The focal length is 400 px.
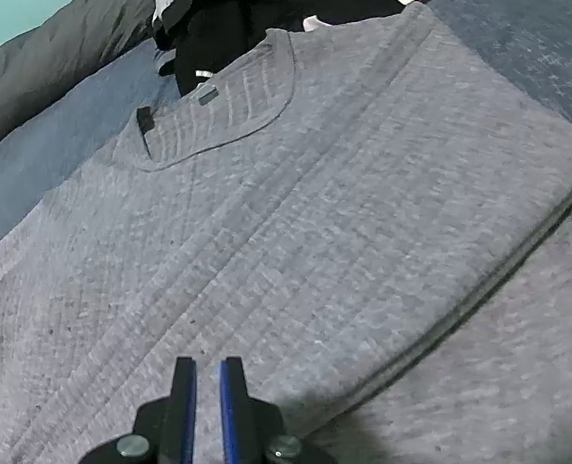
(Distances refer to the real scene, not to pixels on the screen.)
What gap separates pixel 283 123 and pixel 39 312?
248 millimetres

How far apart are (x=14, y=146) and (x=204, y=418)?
2.959 ft

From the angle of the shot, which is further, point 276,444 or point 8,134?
point 8,134

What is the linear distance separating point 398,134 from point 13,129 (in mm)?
1074

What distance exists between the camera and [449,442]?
123mm

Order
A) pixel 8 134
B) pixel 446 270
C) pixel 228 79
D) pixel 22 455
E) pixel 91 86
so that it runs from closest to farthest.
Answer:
pixel 446 270, pixel 22 455, pixel 228 79, pixel 91 86, pixel 8 134

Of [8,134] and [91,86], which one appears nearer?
[91,86]

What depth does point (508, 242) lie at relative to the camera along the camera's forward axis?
0.150m

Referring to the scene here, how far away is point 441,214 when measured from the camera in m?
0.184

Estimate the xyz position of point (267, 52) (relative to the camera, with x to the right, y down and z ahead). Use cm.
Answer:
(-1.1, -16.9, 34.6)

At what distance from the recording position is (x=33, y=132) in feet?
2.412

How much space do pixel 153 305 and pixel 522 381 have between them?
20.2cm

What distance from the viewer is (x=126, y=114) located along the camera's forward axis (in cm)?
50.6

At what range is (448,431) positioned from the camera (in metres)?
0.126

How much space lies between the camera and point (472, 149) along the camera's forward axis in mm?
197

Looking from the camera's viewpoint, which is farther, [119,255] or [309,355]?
[119,255]

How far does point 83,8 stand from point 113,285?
83.9 centimetres

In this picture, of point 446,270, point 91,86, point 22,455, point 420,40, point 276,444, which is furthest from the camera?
point 91,86

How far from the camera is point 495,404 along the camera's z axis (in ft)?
0.410

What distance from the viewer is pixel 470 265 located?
0.152 metres

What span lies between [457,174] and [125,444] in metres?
0.192

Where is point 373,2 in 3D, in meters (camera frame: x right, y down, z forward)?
(0.095, -0.223, 0.335)

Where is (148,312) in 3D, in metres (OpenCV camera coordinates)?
(-0.083, 0.048, 0.225)
